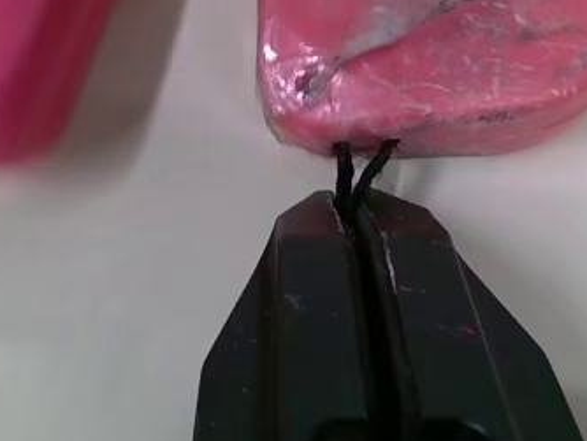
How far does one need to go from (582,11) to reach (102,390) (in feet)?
0.272

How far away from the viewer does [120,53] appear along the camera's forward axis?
0.365 feet

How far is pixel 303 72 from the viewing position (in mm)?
92

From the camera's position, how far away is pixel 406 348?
0.211 feet

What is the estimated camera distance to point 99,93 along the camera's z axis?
109 mm

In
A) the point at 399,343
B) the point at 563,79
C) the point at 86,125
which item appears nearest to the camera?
the point at 399,343

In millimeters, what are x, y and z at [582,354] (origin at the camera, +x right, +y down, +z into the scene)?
(38, 17, 92)

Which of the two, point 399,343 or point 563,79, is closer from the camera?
point 399,343

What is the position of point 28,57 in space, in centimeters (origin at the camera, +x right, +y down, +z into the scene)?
(-3.8, -2.4, 9.7)

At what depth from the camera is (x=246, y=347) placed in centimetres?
7.0

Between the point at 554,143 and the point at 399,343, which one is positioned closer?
the point at 399,343

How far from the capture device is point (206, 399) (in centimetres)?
6.5

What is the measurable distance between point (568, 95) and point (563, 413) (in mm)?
43

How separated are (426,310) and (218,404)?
22mm

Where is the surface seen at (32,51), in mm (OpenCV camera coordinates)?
(-38, -24, 97)

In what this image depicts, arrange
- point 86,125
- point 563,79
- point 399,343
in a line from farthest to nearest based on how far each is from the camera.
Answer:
point 86,125
point 563,79
point 399,343

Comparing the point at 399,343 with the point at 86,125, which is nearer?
the point at 399,343

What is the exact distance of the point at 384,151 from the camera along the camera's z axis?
0.311 feet

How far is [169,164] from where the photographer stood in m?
0.105

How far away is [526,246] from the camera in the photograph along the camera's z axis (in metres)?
0.097

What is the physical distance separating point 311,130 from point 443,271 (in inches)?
1.14

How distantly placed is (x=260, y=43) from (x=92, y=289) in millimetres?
43

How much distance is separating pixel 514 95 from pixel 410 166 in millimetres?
20
